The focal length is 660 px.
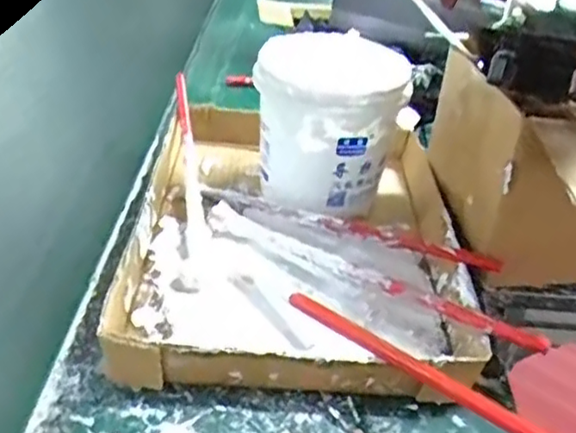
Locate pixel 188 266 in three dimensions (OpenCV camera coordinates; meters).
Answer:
(-0.074, 0.037, 0.496)

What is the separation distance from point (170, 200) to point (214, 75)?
11.73 inches

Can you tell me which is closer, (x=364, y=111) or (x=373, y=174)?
(x=364, y=111)

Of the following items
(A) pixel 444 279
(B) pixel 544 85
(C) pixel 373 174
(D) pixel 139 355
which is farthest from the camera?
(C) pixel 373 174

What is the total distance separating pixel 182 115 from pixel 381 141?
0.639 feet

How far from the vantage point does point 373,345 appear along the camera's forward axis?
0.394m

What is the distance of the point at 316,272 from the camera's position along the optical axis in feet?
1.631

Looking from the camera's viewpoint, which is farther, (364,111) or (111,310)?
(364,111)

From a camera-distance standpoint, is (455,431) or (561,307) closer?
(455,431)

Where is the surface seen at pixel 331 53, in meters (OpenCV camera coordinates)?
(0.038, -0.143, 0.579)

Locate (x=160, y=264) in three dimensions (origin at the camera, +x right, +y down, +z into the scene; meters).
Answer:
(-0.095, 0.036, 0.496)

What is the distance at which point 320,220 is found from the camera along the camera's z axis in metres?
0.528

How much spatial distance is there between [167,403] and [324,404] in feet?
0.309

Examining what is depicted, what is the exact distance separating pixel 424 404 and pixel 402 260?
0.148m

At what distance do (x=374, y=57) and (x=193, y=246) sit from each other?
0.747 ft

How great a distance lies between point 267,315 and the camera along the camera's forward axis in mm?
462

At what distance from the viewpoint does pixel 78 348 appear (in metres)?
0.429

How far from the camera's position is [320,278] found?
49.6 centimetres

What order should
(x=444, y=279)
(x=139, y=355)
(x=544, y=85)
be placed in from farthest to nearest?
(x=444, y=279), (x=544, y=85), (x=139, y=355)

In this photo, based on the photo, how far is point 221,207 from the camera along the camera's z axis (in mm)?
538

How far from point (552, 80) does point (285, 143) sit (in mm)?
214

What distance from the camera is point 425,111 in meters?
0.748

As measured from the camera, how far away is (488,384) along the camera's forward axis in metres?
0.430
